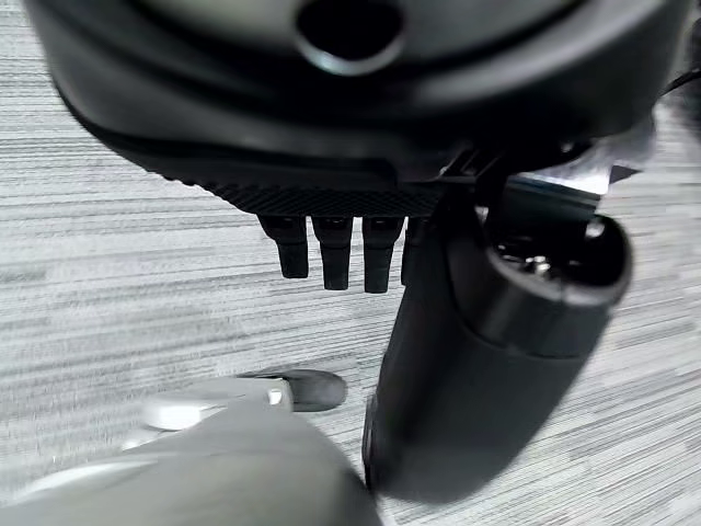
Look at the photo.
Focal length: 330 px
Query: Work out how far pixel [330, 365] is from the camera's viewpoint. Give it in millimetres.
Result: Depth: 551 millimeters.
Query: Distance from camera to pixel [278, 368]: does it exceed 290 millimeters?
Result: yes
Query: Depth estimate for pixel [679, 489], please. Give it in millimetres.
Result: Around 693 millimeters.
